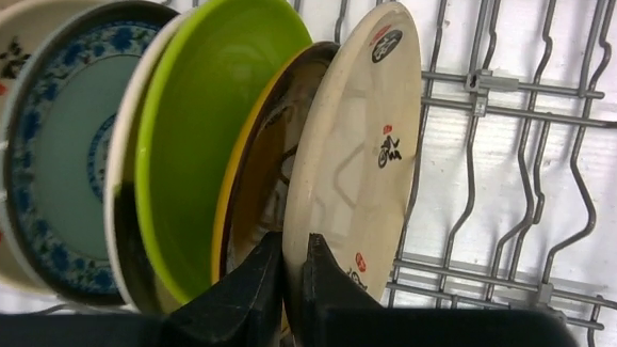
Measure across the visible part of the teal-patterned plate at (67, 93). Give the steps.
True span ~ 11.7 cm
Edges: (47, 286), (100, 5)
Apparent span = sqrt((100 - 47)**2 + (286 - 5)**2) = 286 px
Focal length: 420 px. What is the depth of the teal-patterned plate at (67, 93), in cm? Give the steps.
Depth = focal length * true span / apparent span = 420 * 11.7 / 286 = 17.2 cm
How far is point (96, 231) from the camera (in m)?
0.202
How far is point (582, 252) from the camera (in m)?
0.245
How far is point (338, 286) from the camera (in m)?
0.093
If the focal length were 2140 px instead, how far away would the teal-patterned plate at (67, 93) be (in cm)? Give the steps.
Depth = focal length * true span / apparent span = 2140 * 11.7 / 286 = 87.5 cm
